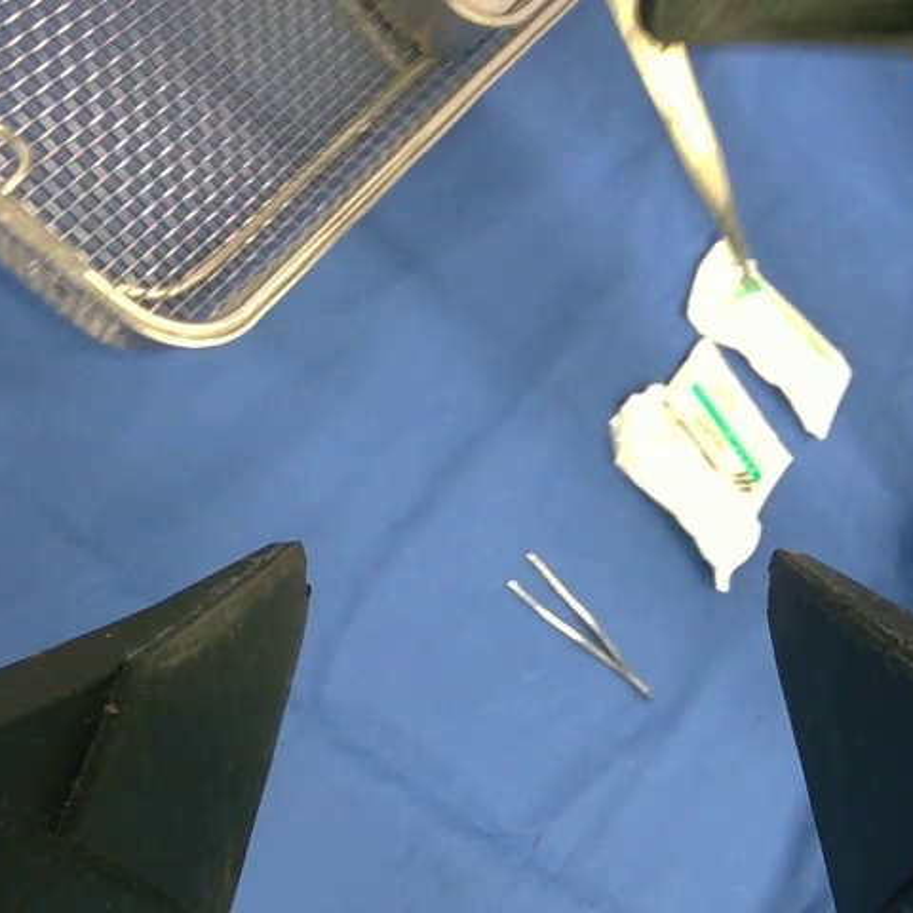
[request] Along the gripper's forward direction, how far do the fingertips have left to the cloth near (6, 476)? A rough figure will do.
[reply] 8 cm
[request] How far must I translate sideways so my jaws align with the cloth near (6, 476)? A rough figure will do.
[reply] Left by 17 cm
